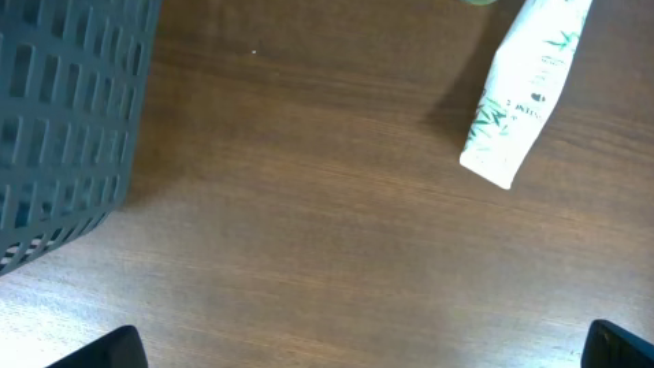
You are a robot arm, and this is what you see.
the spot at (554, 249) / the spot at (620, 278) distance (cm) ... 7
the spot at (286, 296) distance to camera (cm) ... 43
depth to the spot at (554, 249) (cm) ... 41
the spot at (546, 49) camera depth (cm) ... 37
